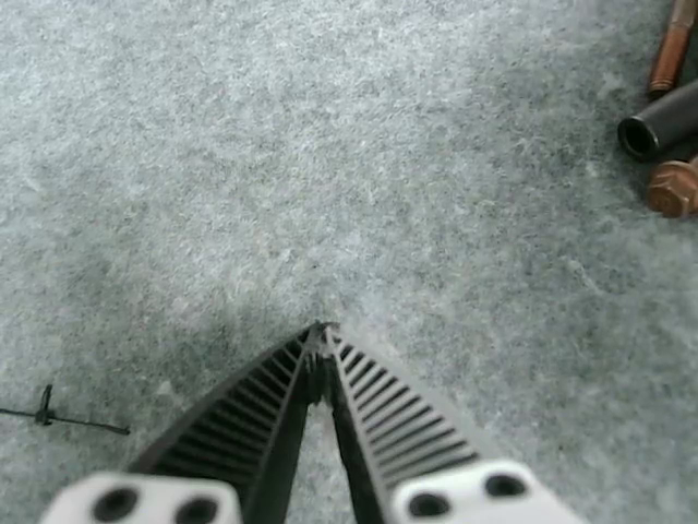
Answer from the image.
* **more remote of the point at [446, 301] and the point at [98, 79]:** The point at [98, 79]
* **camera depth of the black sleeve at [664, 126]:** 16.4cm
* **closer to viewer the point at [577, 466] vs the point at [116, 64]:** The point at [577, 466]
* **Distance (the black sleeve at [664, 126], the point at [577, 466]):** 11.4cm
* **the point at [10, 106] depth (from camera):** 23.5cm
* **the point at [623, 194] range from camera:** 17.1cm
* **the point at [585, 298] distance from lens:** 16.1cm
* **the point at [98, 79] ↔ the point at [10, 106] distance:** 4.6cm
